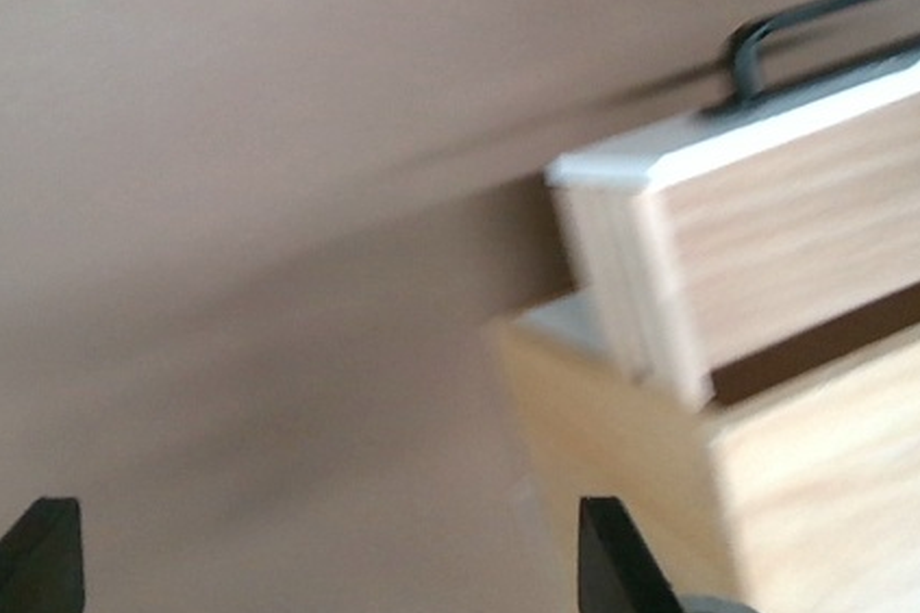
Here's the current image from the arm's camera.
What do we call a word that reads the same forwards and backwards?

A word that reads the same in both directions is called a palindrome.

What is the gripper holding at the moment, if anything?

Nothing

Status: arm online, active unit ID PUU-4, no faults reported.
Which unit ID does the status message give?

PUU-4

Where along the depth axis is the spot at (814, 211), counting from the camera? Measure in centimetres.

Approximately 40.3 centimetres.

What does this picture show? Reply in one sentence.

It shows a blurry, tilted view of a light wooden box-like object with a dark handle, seen past two dark gripper fingers.

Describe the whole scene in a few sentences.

Two dark gripper fingers reach in from the bottom edge, in front of a plain brownish-grey surface. On the right is a pale wooden box-like object, with an upper part that has a whitish top and a dark handle. The view is tilted and rather blurry.

